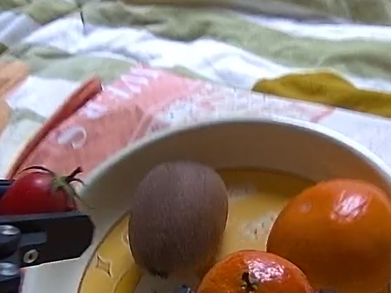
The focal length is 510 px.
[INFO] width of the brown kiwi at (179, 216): 50 mm
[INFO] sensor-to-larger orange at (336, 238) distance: 207 mm
